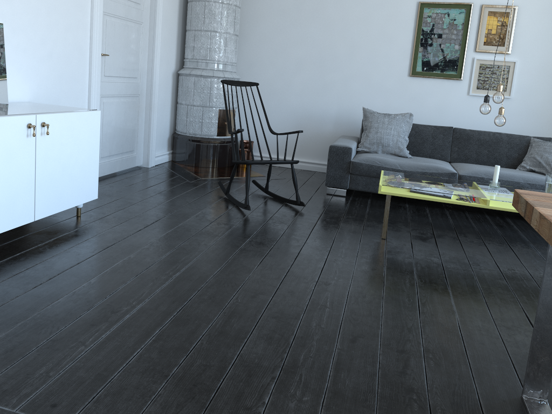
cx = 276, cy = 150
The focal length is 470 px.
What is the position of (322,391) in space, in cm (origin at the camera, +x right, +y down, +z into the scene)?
(16, 82, 162)

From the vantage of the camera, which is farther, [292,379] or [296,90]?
[296,90]

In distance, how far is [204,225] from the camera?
10.8 ft

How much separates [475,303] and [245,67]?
13.3 feet

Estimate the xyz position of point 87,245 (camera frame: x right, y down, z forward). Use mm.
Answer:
(-1091, 548, 2749)

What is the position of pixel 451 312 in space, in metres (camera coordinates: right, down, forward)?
(0.85, 0.79, 2.30)

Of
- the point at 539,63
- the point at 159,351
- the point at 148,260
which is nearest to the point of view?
the point at 159,351

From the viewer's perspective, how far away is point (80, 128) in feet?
9.89

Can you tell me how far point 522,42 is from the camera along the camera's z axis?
16.5 ft

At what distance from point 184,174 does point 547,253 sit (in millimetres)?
3784

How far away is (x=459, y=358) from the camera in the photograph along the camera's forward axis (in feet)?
6.24

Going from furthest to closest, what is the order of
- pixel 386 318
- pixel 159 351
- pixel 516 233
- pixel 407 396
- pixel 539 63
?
pixel 539 63
pixel 516 233
pixel 386 318
pixel 159 351
pixel 407 396

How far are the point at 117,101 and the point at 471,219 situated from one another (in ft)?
11.1

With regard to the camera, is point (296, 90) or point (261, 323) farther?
point (296, 90)

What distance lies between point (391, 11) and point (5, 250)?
14.5ft

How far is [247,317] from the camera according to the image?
2076mm

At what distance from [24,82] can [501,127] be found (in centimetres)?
460

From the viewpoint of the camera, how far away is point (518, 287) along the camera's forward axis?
2.69m

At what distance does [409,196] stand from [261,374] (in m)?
1.85

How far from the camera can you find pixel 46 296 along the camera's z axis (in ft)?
6.92

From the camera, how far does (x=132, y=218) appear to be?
3314mm

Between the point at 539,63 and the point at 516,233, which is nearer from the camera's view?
the point at 516,233

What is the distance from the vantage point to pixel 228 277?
2.48m
